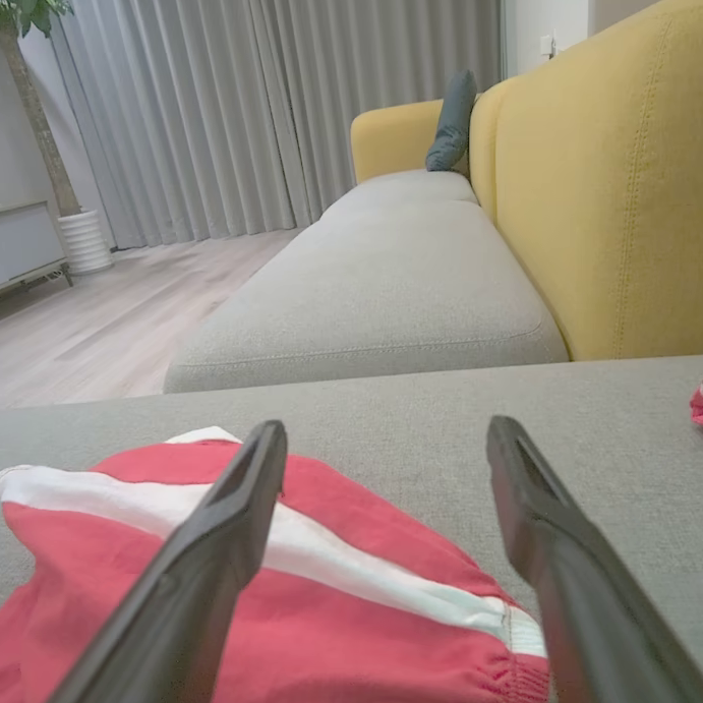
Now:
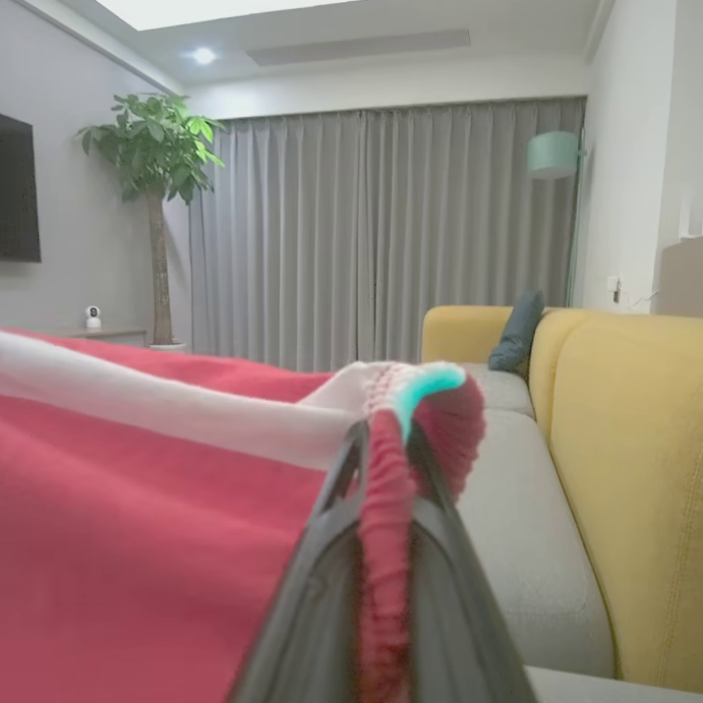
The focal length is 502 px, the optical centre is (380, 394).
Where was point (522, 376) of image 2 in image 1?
[462, 172]
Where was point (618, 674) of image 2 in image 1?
hidden
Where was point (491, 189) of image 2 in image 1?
out of view
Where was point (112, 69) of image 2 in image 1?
out of view
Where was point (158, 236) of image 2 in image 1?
[25, 85]
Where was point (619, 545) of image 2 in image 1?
[568, 263]
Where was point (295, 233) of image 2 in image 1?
[185, 54]
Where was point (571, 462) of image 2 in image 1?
[518, 223]
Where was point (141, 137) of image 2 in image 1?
out of view
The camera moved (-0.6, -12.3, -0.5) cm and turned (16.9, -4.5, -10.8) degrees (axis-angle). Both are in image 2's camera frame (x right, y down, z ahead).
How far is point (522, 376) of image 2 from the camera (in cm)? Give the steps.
Same point in image 1: (462, 172)
Lens distortion: small
With the camera's turn undone = (462, 172) rotated by (-16.9, 4.5, 10.8) degrees = (520, 351)
Shift in y = 351 - 376 = -25 px
Pixels from centre = 351 - 394 = -43 px
Depth = (focal length * move down - pixels from centre * move ahead) / shift = (502 * (-12.3) - (-43) * (-0.5)) / (-25) = (-6174.6 - 21.5) / (-25) = -6196.1 / (-25) = 247.8 cm
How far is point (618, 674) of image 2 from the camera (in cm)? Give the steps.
Same point in image 1: hidden, so can't triangulate
Depth ≈ 60.7 cm
